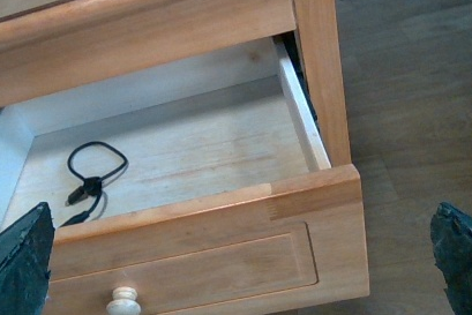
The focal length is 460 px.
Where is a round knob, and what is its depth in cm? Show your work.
Location: (122, 301)
Opposite edges: (106, 308), (136, 300)
Apparent size = sqrt((136 - 106)^2 + (308 - 300)^2) = 31 px
True size ≈ 2.2 cm
Distance from the camera = focal length * true size / apparent size = 460 * 2.2 / 31 = 32.6 cm
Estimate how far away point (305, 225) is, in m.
0.31
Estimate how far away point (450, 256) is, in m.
0.09
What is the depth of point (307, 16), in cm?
42.2
